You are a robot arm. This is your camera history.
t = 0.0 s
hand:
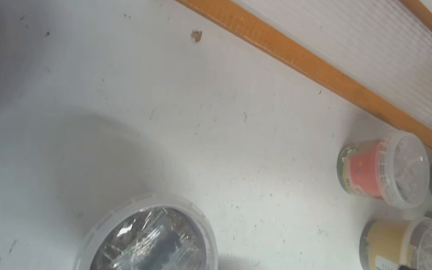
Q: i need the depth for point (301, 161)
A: In camera coordinates, point (301, 161) has a depth of 29.2 cm.
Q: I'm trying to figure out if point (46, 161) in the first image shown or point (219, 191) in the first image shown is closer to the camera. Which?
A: In the comparison between point (46, 161) in the first image shown and point (219, 191) in the first image shown, the closer to the camera is point (46, 161) in the first image shown.
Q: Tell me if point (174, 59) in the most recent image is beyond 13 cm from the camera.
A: yes
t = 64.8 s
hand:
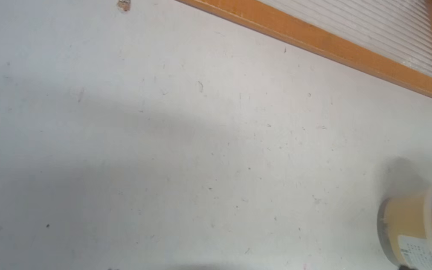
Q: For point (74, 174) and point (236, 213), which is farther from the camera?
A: Comparing point (236, 213) and point (74, 174), the more distant object is point (236, 213).
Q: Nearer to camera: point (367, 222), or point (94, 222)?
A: Comparing how far point (367, 222) and point (94, 222) are from the camera, the nearer is point (94, 222).
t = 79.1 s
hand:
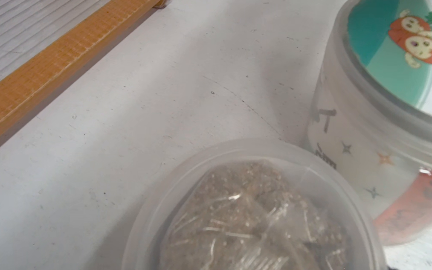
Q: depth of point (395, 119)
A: From the lens, point (395, 119) is about 8.9 cm away.
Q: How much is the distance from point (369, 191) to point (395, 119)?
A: The distance separating point (369, 191) and point (395, 119) is roughly 3.8 cm.
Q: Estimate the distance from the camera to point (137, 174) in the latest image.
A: Point (137, 174) in the latest image lies at roughly 17.1 cm from the camera.
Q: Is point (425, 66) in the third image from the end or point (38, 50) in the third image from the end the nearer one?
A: Between point (425, 66) in the third image from the end and point (38, 50) in the third image from the end, the lens is nearest to point (38, 50) in the third image from the end.
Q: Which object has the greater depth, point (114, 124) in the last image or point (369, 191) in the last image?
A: Seen from the camera, of point (114, 124) in the last image and point (369, 191) in the last image the further one is point (114, 124) in the last image.
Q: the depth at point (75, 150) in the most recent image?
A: The picture puts point (75, 150) in the most recent image at a depth of 18.1 cm.
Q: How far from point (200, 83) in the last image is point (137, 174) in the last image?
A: The distance from point (137, 174) in the last image to point (200, 83) in the last image is 7.5 cm.
